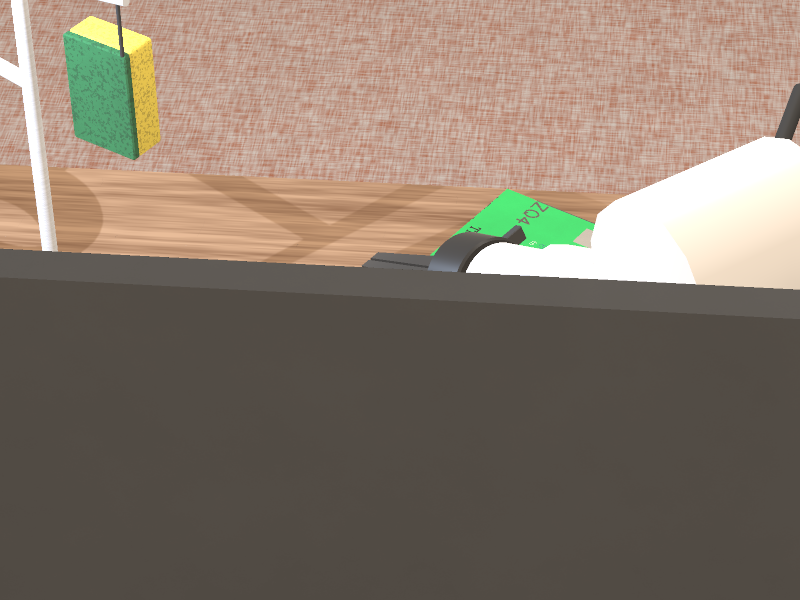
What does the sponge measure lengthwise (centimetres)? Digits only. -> 9
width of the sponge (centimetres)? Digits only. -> 6
